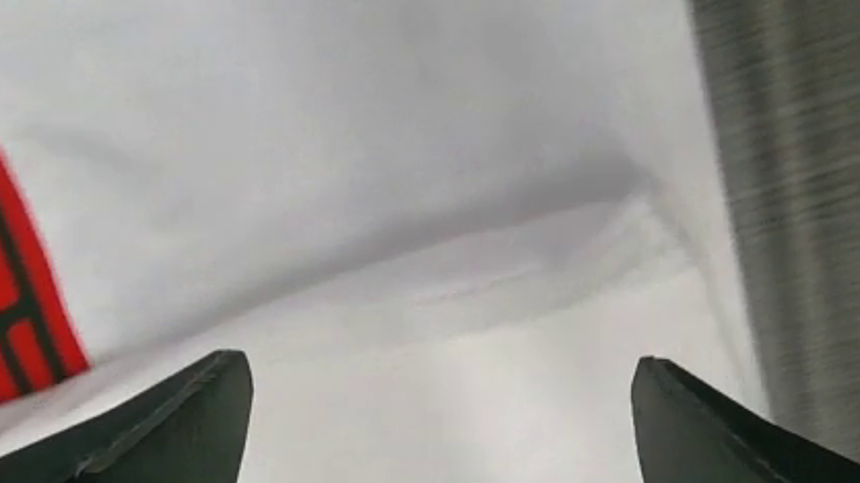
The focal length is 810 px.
Query: Q: how far are the fingertips from the white Coca-Cola shirt @ [326, 60]?
A: 7.0 cm
B: 38.3 cm
C: 12.4 cm
D: 21.8 cm
Result: C
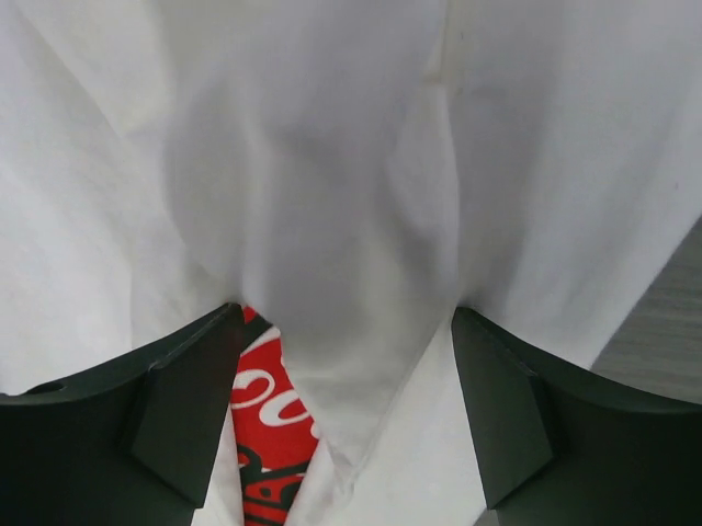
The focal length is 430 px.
Query: Q: how far are the fingertips from the white cloth @ [384, 163]?
A: 1.6 cm
B: 2.4 cm
C: 3.6 cm
D: 5.5 cm
Result: D
